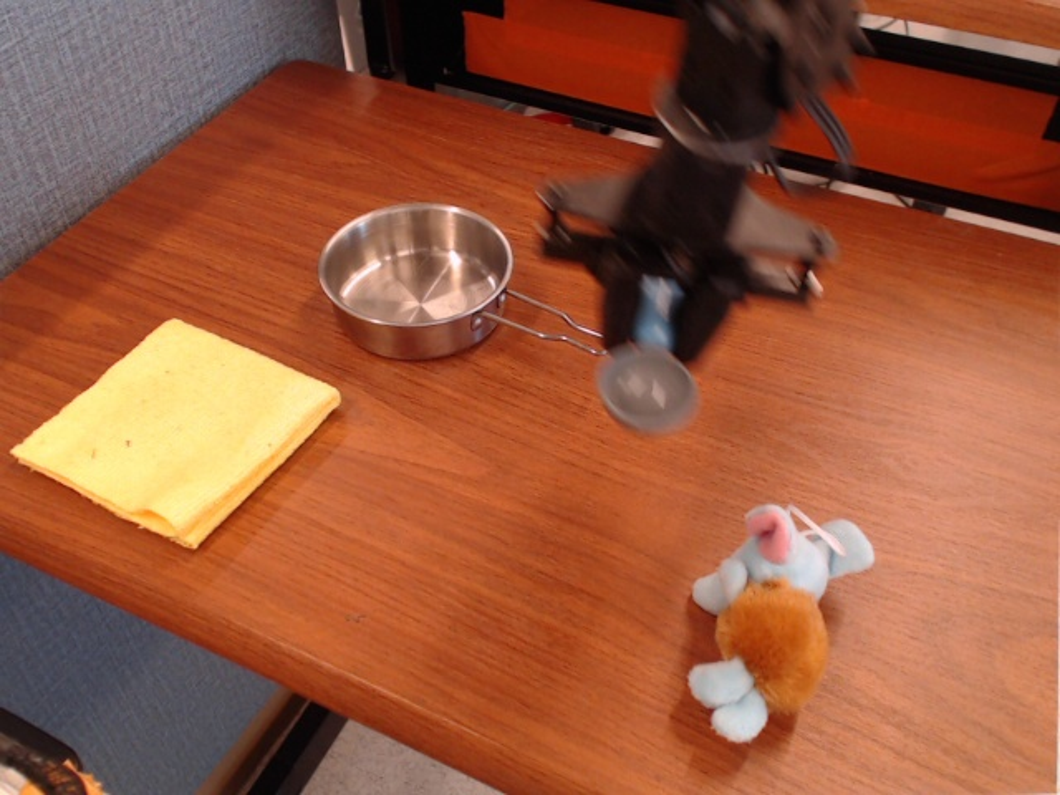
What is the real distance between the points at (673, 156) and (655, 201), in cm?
2.1
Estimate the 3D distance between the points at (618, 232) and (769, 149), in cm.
6.7
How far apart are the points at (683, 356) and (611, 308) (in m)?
0.037
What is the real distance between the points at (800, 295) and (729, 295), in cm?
2.8
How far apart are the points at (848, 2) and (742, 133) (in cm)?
4.5
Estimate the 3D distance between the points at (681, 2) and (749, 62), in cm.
3.1
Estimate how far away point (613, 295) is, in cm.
35.9
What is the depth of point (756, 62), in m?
0.273
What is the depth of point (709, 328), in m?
0.365
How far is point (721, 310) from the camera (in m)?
0.356
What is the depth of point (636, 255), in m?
0.349
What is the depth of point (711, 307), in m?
0.355
